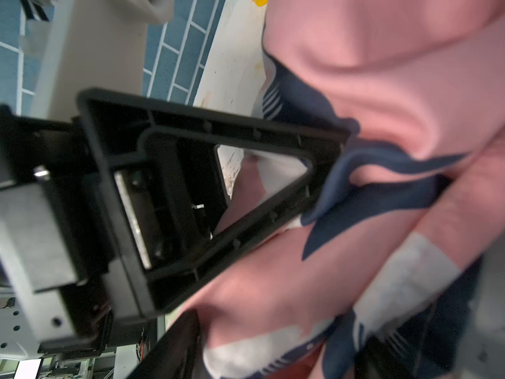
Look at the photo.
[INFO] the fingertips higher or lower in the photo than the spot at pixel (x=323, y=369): higher
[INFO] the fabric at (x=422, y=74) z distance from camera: 5.3 cm
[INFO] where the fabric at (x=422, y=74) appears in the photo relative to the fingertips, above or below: above
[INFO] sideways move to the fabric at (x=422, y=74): 4.0 cm to the right
